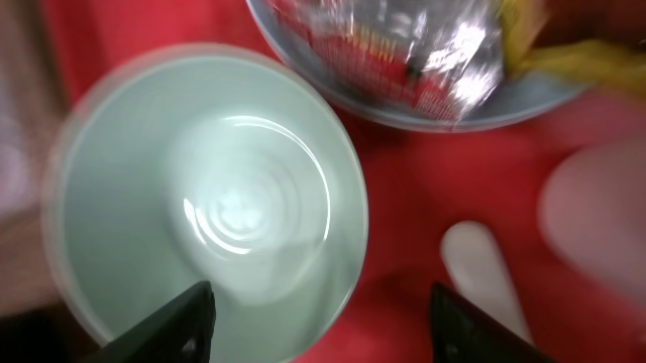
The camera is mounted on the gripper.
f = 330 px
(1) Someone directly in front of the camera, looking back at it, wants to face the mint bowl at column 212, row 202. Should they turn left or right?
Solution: Right.
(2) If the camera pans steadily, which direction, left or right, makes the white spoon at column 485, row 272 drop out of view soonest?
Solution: Left.
